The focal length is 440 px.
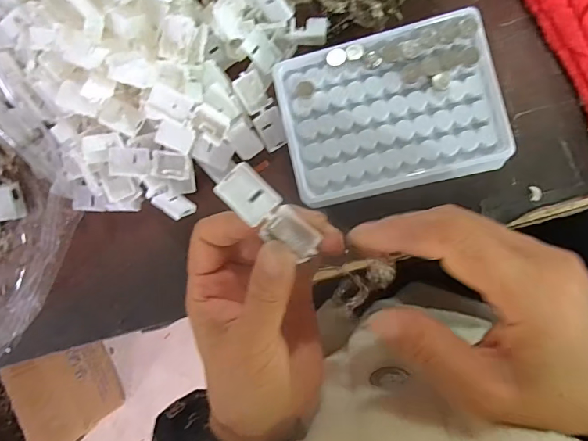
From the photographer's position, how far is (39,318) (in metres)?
0.334

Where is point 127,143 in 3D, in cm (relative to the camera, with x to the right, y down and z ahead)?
(-11.6, -5.4, 30.2)

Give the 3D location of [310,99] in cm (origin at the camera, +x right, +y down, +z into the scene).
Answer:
(1.0, -7.8, 28.5)

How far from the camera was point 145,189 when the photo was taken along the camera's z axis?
31.6 centimetres

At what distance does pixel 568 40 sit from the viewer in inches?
11.55

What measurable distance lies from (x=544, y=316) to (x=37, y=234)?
33.5 cm

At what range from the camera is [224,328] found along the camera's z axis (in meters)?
0.234

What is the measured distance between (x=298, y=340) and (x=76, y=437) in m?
0.842

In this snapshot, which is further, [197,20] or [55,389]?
[55,389]

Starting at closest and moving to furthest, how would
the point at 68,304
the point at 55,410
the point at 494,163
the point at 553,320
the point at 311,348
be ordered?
the point at 553,320 → the point at 311,348 → the point at 494,163 → the point at 68,304 → the point at 55,410

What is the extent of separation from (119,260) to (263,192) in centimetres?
17.3

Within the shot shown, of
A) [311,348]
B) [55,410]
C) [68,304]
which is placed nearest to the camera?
[311,348]

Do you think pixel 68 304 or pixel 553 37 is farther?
pixel 68 304

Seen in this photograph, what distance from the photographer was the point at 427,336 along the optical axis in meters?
0.202

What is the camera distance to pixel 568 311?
0.591 ft

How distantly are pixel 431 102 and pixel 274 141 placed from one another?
0.107m

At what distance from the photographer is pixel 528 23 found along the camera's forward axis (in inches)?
11.85

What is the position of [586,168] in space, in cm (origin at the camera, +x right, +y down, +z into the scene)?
(18.7, -3.4, 29.4)

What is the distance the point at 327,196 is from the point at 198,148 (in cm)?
9.8

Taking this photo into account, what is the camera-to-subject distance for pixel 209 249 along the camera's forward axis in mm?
237

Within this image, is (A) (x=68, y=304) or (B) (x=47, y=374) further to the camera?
(B) (x=47, y=374)

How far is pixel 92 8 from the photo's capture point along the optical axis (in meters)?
0.258

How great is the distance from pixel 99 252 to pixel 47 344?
83mm
